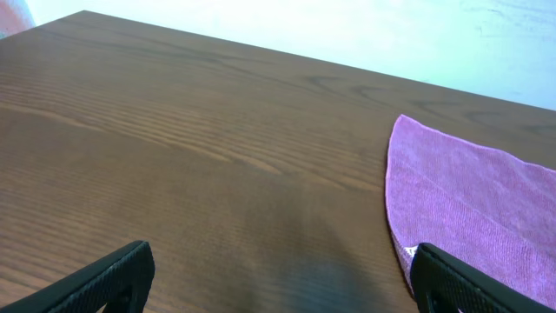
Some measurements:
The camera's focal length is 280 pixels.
The cloth seen at (472,196) is located 34 centimeters from the end effector's fingertips.
